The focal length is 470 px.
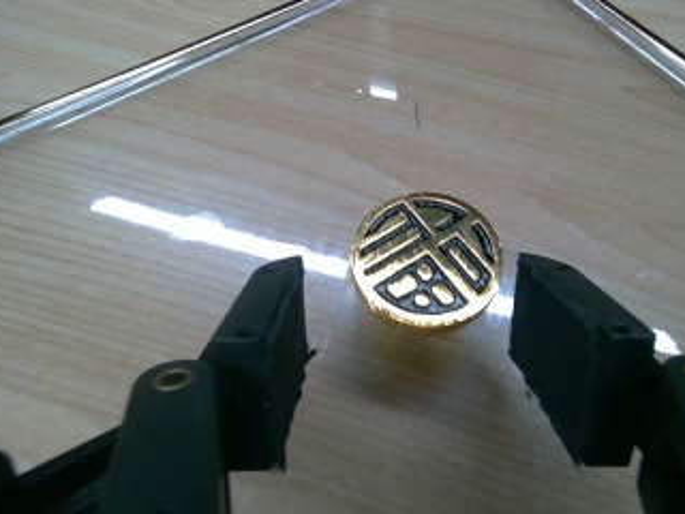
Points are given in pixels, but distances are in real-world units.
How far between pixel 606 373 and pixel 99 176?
14.9cm

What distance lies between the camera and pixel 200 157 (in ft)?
0.50

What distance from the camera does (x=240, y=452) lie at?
7.2 cm

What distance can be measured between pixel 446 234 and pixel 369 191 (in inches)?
1.78

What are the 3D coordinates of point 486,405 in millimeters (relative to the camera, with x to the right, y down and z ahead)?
(36, 36, 112)

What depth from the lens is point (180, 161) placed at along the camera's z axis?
0.15m

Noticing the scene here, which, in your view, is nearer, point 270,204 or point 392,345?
point 392,345

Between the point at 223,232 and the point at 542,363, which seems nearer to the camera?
the point at 542,363

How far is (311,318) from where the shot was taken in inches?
4.91

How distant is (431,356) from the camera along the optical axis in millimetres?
118

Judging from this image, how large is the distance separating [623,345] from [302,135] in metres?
0.12

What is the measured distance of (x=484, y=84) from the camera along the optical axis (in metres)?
0.16

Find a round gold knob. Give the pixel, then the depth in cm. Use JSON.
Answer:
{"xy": [427, 258], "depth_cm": 10.0}

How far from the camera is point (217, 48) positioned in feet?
0.57

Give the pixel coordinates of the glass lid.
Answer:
[161,161]

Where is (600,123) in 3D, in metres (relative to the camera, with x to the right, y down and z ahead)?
(0.086, -0.045, 0.150)

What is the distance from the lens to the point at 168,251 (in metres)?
0.14

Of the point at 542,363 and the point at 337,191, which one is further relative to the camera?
the point at 337,191

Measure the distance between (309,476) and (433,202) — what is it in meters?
0.07
